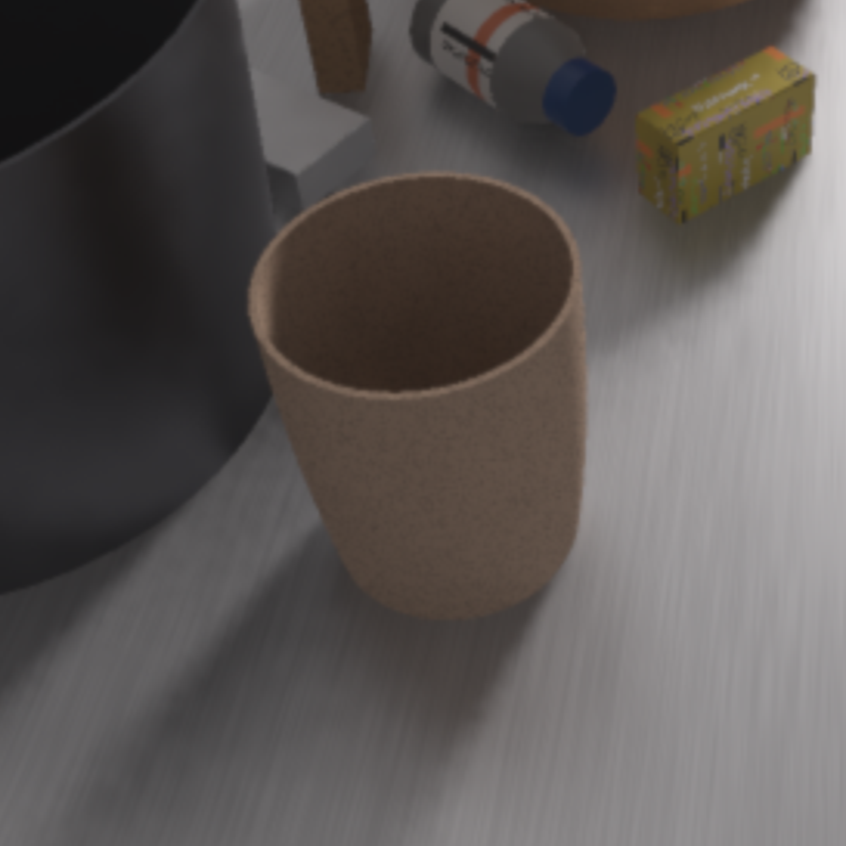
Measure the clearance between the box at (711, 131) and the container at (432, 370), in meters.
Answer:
Approximately 0.12 meters
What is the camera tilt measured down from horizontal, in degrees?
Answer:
Approximately 47 degrees
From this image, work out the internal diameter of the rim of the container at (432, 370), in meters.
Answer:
Approximately 0.09 meters
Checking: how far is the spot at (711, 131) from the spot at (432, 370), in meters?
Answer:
Approximately 0.15 meters
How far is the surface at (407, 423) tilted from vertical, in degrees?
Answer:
Approximately 0 degrees
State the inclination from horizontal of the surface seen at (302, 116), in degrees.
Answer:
Approximately 0 degrees
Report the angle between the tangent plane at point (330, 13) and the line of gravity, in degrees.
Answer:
Approximately 0 degrees
